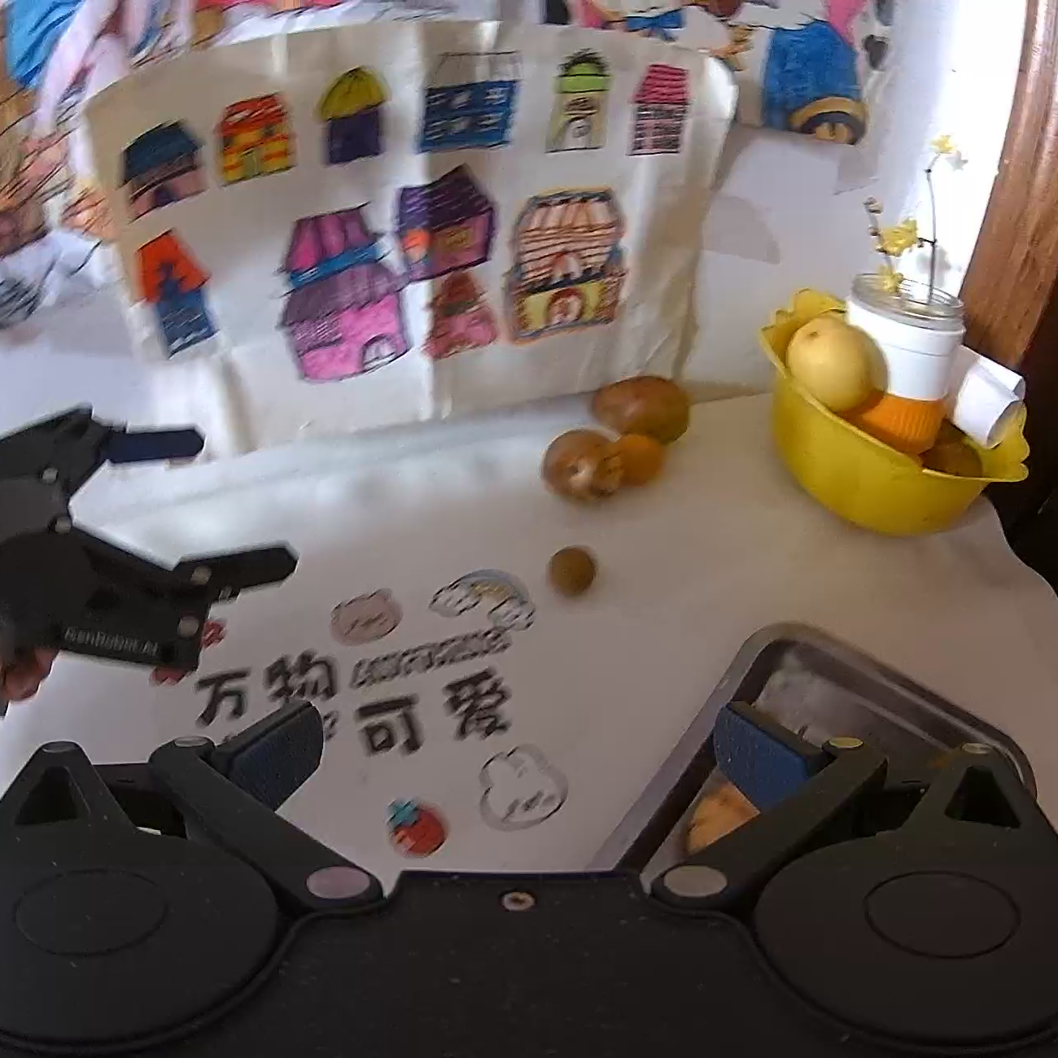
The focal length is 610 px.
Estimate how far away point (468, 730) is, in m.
0.299
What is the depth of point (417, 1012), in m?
0.038
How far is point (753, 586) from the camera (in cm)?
35.4
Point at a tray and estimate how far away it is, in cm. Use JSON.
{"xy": [816, 684], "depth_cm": 30.9}
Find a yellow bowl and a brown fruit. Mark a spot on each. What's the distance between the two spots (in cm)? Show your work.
Yellow bowl: pixel (857, 475), depth: about 33.4 cm
Brown fruit: pixel (649, 405), depth: about 39.9 cm
Offset in the image plane: about 13.2 cm
Depth offset = 39.9 - 33.4 = 6.5 cm
Total distance = sqrt(offset in the image plane^2 + depth offset^2) = sqrt(13.2^2 + 6.5^2) = 14.7 cm
